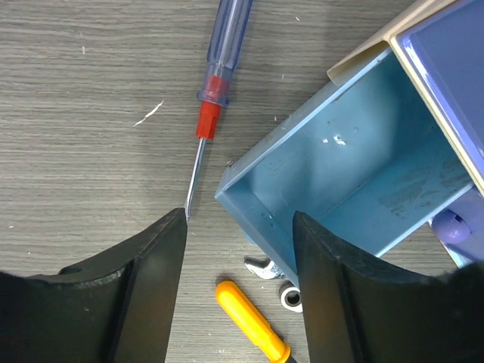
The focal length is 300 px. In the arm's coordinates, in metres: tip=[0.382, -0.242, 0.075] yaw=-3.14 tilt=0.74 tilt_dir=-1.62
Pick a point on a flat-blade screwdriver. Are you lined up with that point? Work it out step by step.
Flat-blade screwdriver: at (232, 14)
Going straight down, the gripper lands at: (237, 216)
Gap right in the image ≈ -0.002 m
Gap up in the image ≈ 0.109 m
Image right, in the arm's axes = (cos(yaw), sin(yaw)) = (cos(-3.14), sin(-3.14)) = (-1.000, -0.002)
Image up, in the arm's axes = (-sin(yaw), cos(yaw)) = (0.002, -1.000)
Move = gap right × image right + gap up × image up = -0.002 × (-1.000, -0.002) + 0.109 × (0.002, -1.000) = (0.002, -0.109) m
New position = tip + move = (0.382, -0.242) + (0.002, -0.109) = (0.384, -0.351) m
Distance to move = √(0.002² + (-0.109)²) = 0.109 m
Lined up (within 0.02 m)? 0.109 ≥ 0.02, so no
